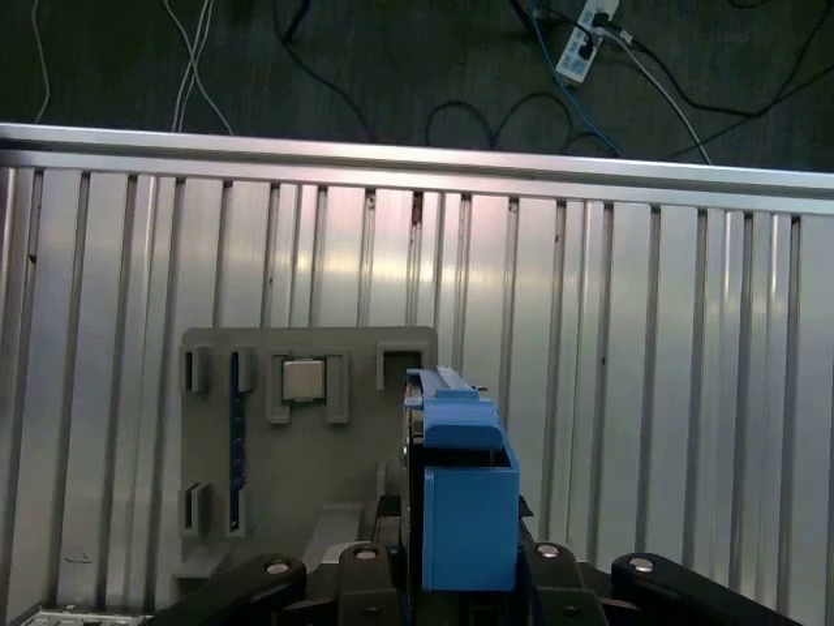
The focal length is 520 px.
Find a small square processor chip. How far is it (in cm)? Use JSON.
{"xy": [304, 380], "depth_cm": 40.8}
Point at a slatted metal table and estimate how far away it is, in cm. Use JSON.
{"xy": [653, 326], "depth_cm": 43.3}
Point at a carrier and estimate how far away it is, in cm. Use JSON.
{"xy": [461, 496], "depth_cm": 11.5}
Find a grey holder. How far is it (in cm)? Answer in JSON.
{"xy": [312, 444], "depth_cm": 41.5}
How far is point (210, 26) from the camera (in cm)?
129.7
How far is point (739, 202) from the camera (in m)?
0.43
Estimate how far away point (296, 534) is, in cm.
41.3
